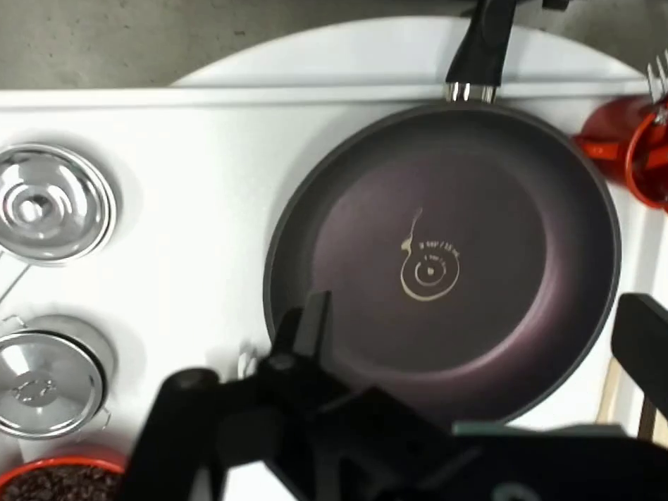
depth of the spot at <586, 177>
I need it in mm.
400 millimeters
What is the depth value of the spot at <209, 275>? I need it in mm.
467 millimeters
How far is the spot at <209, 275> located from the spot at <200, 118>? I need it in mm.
134 millimeters
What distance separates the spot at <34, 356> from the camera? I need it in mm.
436 millimeters
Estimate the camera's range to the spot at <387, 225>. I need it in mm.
461 millimeters
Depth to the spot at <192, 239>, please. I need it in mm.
456 millimeters
